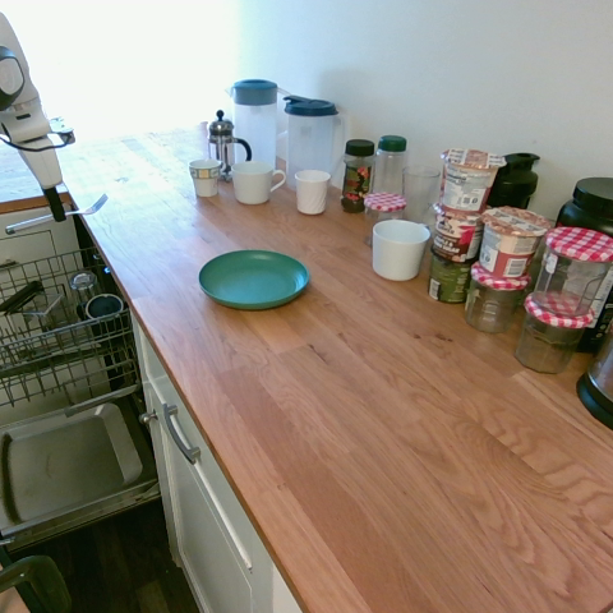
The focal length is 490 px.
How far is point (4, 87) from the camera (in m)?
0.709
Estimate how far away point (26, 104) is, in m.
0.793
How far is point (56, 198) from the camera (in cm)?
91.7
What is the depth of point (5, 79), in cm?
71.1
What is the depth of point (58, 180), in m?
0.823
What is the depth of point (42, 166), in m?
0.800
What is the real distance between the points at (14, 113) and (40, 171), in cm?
9.8
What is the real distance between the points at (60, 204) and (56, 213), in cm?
2.0
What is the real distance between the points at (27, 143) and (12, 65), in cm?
11.3
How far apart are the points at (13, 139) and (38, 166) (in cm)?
5.2
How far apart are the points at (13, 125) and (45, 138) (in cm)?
4.8
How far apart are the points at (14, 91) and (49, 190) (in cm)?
20.3
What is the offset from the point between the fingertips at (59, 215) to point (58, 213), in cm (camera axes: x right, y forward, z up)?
0.3, -1.3, 0.0
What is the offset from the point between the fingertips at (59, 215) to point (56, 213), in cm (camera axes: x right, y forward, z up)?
0.1, -1.4, 0.0
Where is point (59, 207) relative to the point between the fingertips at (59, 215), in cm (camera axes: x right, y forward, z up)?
0.8, -2.0, 1.1
